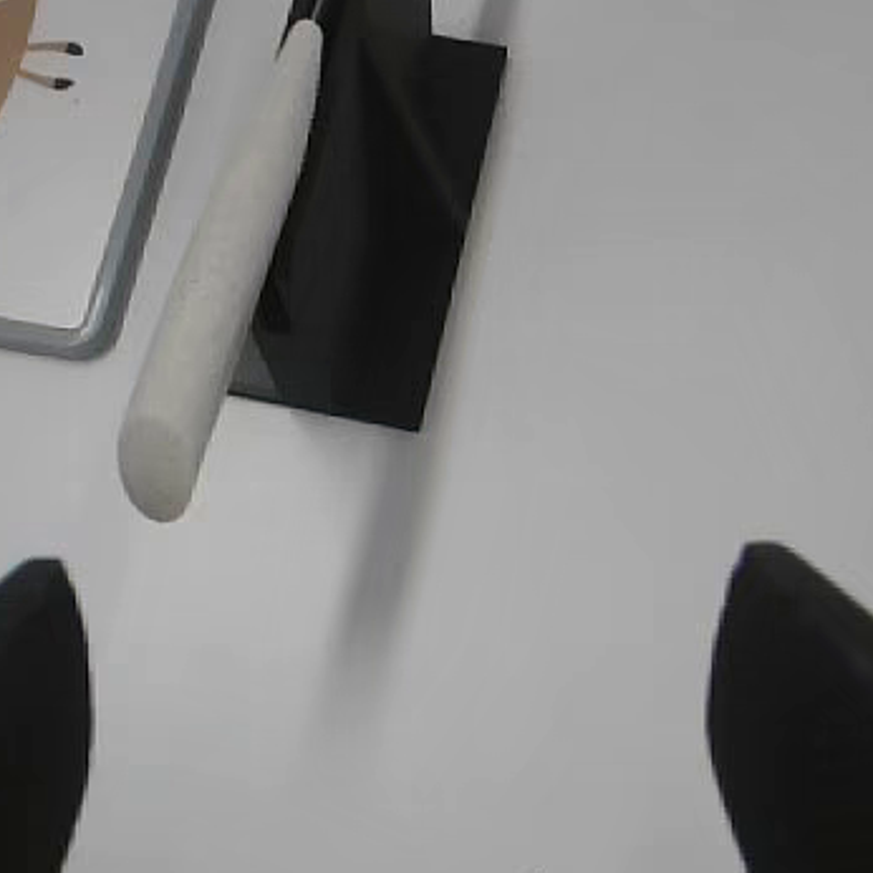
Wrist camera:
<question>Would swinging the camera left bring the handle closer to the middle of the image?
Options: yes | no</question>
<answer>yes</answer>
<question>Which thirds line could the handle reach without crossing the centre of the frame: right or left?
Options: left | right</question>
<answer>left</answer>
